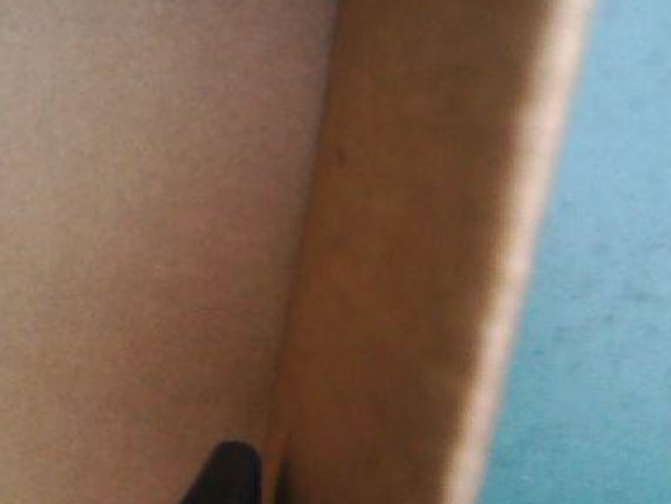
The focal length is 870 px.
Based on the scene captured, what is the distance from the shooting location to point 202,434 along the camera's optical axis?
162 mm

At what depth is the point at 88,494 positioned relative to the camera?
16.1 cm

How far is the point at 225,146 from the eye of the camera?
15.5 cm

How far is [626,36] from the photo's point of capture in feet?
0.52

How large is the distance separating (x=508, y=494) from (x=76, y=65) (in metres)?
0.11

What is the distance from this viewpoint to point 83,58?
0.15m

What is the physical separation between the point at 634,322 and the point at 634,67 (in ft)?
0.15

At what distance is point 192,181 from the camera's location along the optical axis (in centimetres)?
15.6

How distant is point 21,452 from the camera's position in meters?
0.16

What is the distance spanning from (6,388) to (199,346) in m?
0.04

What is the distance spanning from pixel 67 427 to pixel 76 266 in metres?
0.03

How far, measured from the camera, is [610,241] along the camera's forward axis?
165 millimetres

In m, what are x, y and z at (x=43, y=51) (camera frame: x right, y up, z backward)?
(-0.051, 0.035, -0.151)

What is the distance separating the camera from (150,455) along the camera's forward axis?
161 mm

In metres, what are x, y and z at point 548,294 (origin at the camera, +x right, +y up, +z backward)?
(0.040, -0.008, -0.165)

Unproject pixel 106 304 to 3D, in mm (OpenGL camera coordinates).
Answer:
(-42, -10, -157)

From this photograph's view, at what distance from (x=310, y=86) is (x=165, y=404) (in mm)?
64
